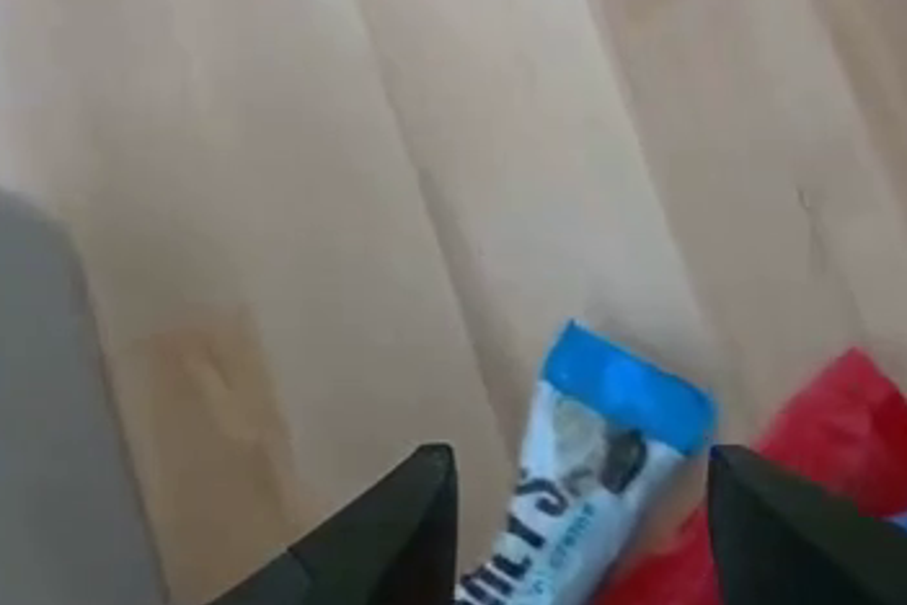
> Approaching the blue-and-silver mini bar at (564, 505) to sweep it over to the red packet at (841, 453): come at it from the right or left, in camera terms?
Left
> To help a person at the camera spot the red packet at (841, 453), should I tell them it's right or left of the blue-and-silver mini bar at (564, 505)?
Right
